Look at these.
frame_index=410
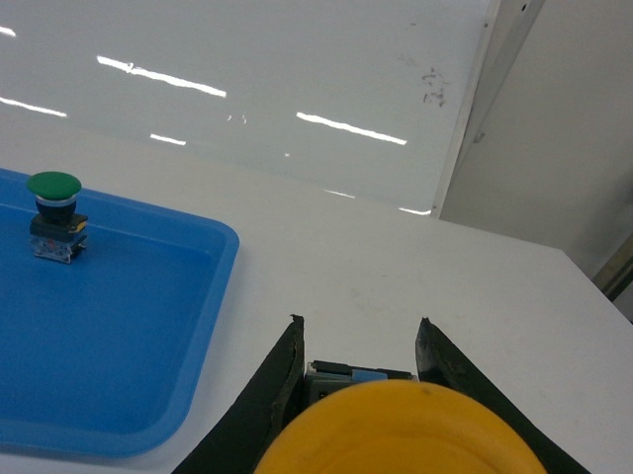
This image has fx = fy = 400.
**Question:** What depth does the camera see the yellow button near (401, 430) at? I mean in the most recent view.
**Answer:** 63 millimetres

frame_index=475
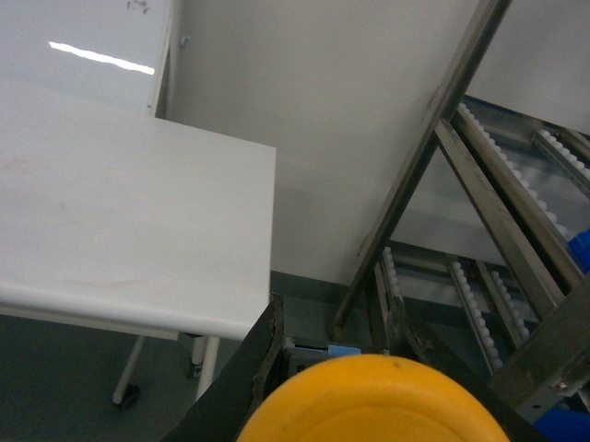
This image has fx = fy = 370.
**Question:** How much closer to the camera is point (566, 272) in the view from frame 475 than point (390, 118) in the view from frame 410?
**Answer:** 114 millimetres

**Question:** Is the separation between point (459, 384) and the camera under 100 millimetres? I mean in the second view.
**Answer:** yes

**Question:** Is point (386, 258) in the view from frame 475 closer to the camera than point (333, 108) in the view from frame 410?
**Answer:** no

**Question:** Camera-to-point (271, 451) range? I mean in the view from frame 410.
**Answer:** 63 millimetres

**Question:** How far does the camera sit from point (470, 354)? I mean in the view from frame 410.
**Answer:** 438 millimetres

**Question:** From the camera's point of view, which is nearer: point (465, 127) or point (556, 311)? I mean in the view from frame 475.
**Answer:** point (556, 311)

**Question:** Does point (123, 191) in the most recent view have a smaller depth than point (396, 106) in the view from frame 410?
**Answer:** yes

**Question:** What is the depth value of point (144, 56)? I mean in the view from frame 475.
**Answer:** 720 millimetres

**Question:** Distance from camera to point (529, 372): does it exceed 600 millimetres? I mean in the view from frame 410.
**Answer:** no

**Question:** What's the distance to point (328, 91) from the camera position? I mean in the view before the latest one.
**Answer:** 638 millimetres

